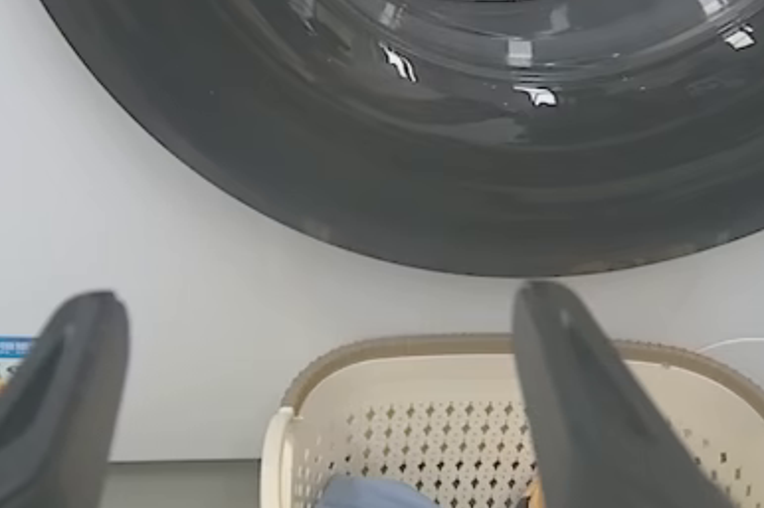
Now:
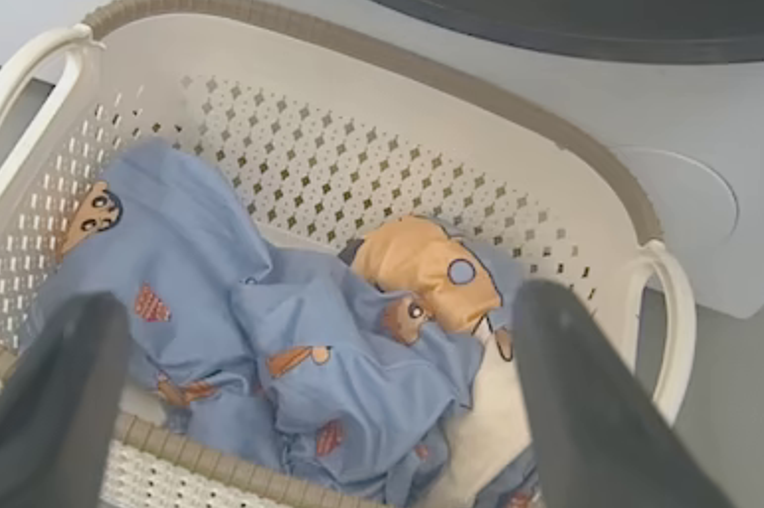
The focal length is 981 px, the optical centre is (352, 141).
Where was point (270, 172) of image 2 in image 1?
[428, 468]
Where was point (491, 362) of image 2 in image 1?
out of view
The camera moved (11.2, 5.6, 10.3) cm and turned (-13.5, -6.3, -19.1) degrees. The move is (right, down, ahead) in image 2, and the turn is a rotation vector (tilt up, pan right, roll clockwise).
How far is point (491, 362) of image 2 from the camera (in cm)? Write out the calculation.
In image 1: out of view, so can't triangulate
Depth by eye ≈ 41.2 cm
